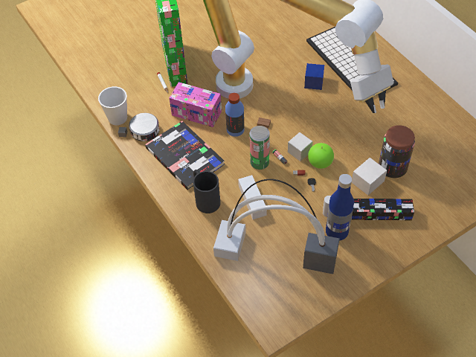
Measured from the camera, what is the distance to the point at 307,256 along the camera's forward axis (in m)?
1.74

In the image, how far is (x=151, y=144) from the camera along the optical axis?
79.71 inches

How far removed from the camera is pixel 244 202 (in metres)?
1.72

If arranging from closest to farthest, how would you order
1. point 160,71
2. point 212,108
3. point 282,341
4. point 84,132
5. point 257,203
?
point 282,341 < point 257,203 < point 212,108 < point 160,71 < point 84,132

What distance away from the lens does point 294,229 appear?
6.127 feet

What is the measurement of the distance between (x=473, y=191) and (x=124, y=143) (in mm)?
976

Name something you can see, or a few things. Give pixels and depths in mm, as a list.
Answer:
- book (184, 153): 2003 mm
- cup (114, 105): 2103 mm

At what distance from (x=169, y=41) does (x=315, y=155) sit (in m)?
0.53

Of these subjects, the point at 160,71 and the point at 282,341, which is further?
the point at 160,71

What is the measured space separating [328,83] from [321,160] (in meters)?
0.34

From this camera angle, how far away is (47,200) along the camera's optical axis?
8.863 feet

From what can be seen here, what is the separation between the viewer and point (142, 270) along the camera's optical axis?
251.6cm

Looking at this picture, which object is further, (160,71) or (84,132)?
(84,132)

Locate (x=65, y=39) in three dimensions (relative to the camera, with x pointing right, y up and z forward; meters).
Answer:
(-0.556, 0.448, 2.309)

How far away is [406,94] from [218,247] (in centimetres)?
77.2

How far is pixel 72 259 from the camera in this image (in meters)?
2.55

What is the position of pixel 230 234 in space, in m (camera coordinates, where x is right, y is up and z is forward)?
(-0.018, -0.140, 1.788)

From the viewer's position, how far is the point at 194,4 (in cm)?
239.0
